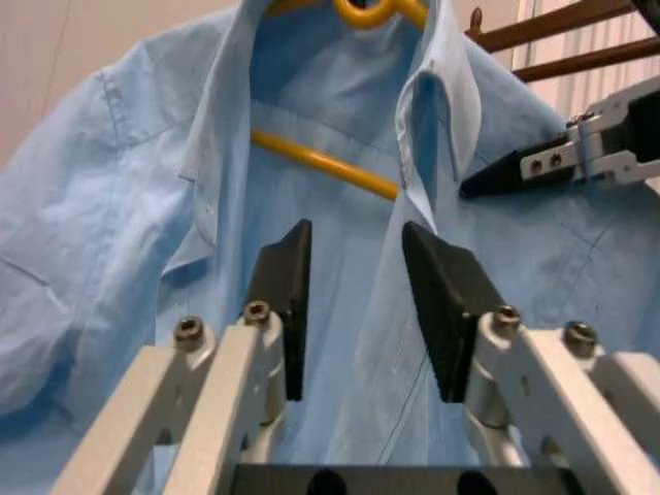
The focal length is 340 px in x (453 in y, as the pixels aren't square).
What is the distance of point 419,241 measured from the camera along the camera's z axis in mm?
133

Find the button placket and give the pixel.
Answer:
(384, 340)

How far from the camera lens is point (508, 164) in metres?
0.245

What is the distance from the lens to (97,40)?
0.434 metres

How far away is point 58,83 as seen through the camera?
16.30 inches
